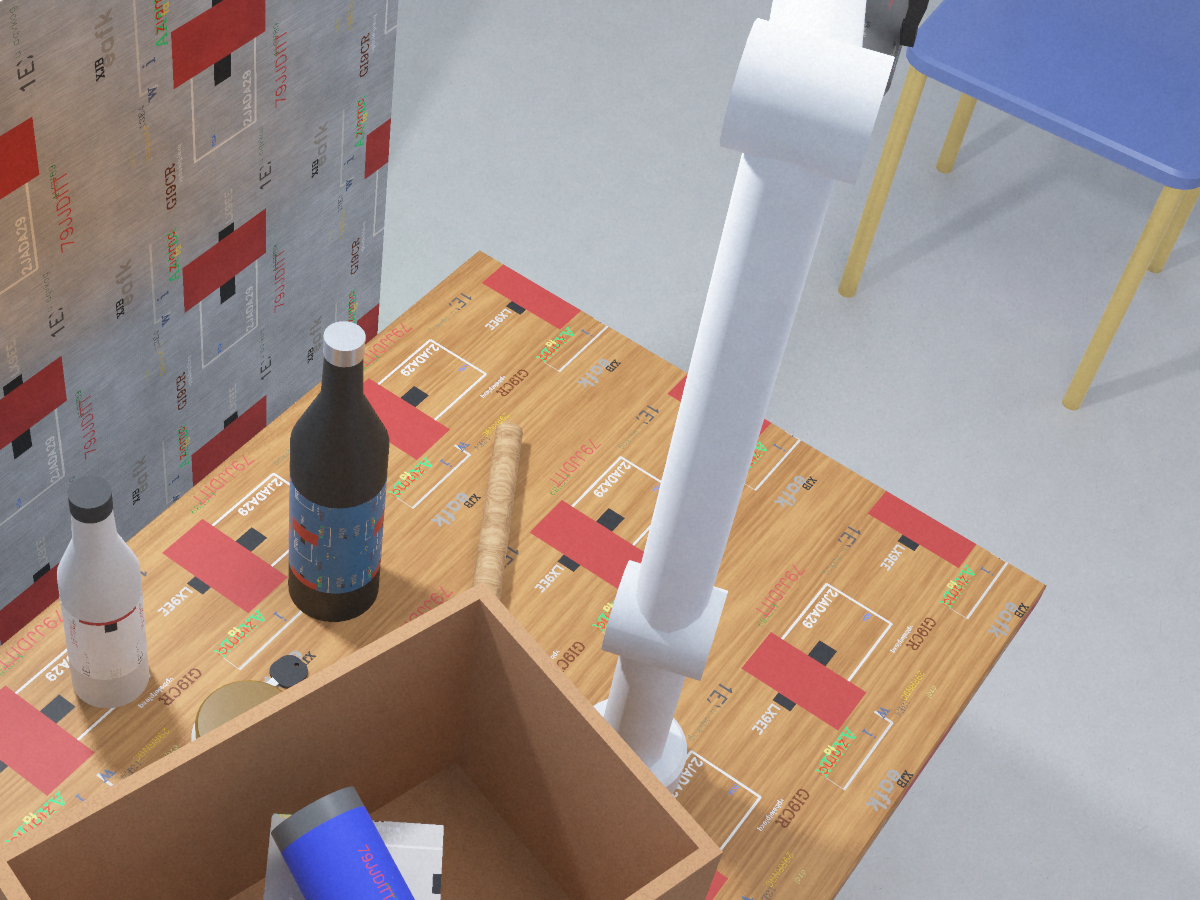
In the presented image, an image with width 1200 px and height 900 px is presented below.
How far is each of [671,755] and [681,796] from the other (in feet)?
0.13

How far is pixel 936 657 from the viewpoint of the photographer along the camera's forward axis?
158.7 cm

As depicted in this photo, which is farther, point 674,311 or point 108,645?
point 674,311

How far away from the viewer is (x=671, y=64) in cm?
316.3

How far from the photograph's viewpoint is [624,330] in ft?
8.92

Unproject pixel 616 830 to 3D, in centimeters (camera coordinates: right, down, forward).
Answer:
(1.1, 26.3, 127.0)

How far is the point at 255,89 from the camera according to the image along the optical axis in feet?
5.25

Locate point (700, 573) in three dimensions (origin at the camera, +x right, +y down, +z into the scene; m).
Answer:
(0.068, 0.084, 1.241)

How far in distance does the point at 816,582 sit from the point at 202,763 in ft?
2.07

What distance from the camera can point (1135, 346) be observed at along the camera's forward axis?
9.342 feet

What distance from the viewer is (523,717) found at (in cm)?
131.4

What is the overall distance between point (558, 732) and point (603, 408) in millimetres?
508

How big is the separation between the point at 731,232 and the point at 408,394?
73.0 centimetres

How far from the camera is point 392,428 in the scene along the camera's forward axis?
65.97 inches

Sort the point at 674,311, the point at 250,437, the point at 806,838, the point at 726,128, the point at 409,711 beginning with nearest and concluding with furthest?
the point at 726,128, the point at 409,711, the point at 806,838, the point at 250,437, the point at 674,311

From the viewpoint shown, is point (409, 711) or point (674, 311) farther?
point (674, 311)

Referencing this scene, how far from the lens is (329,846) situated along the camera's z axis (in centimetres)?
117.5
